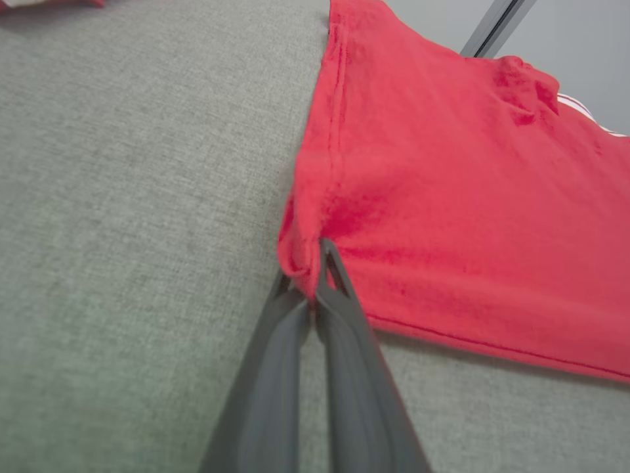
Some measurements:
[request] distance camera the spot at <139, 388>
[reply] Roughly 88 millimeters.
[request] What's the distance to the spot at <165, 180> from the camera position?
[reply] Roughly 122 millimeters.
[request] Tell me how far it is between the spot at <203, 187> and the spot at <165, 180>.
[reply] Roughly 14 millimeters.
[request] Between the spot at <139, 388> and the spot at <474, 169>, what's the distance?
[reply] Roughly 189 millimeters.
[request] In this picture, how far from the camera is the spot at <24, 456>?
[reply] Roughly 74 millimeters.
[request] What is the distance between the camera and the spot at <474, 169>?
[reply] Roughly 184 millimeters.
